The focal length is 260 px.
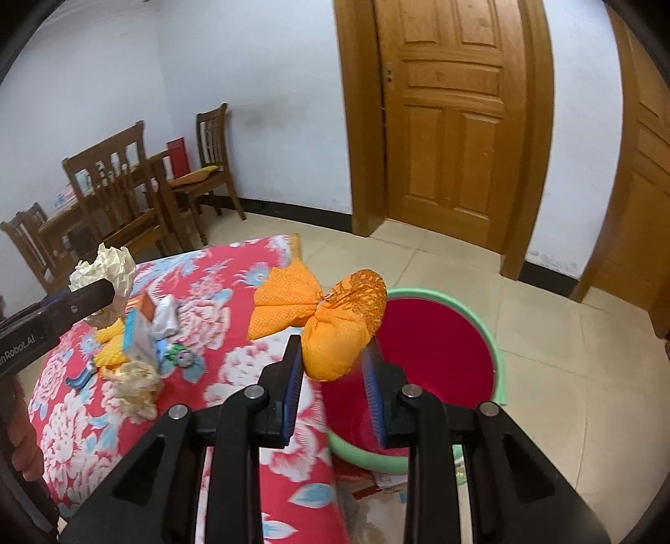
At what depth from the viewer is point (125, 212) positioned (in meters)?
0.87

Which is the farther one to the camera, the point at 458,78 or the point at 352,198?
the point at 352,198

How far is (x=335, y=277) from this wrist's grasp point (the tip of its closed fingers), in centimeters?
112.4

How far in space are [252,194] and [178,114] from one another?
1269mm

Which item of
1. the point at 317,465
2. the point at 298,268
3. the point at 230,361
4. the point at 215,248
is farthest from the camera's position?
the point at 215,248

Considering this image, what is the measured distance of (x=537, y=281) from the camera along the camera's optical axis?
1011 mm

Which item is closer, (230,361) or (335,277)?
(230,361)

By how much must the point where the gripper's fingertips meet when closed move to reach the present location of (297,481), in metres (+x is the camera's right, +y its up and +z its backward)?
(-0.031, -0.134, -0.034)

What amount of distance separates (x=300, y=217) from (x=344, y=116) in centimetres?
77.8

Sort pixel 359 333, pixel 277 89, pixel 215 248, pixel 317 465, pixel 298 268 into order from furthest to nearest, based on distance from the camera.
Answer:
pixel 277 89, pixel 215 248, pixel 317 465, pixel 298 268, pixel 359 333

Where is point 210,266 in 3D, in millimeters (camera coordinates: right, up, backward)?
(-222, 20, -429)

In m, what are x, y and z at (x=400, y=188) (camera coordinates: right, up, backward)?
(0.413, 0.539, -1.469)

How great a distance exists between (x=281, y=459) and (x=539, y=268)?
53.03 inches

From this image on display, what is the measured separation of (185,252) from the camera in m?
1.40

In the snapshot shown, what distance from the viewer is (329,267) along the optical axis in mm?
1325

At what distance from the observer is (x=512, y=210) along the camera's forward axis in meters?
1.09

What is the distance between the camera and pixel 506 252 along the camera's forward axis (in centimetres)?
110.6

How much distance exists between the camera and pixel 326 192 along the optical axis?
1.50 m

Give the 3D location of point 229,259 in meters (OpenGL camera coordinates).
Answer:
(-0.188, 0.032, -0.441)

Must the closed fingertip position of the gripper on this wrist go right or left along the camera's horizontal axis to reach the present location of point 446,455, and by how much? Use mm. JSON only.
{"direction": "right", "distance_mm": 27}

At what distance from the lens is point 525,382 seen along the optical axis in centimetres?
68.3

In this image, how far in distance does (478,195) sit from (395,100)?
697 mm

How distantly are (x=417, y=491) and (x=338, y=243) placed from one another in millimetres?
1472

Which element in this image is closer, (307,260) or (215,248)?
(215,248)

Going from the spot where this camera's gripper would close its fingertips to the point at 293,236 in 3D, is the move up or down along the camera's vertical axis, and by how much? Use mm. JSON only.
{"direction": "up", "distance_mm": 114}

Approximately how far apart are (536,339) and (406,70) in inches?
57.42

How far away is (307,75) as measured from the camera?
105.9cm
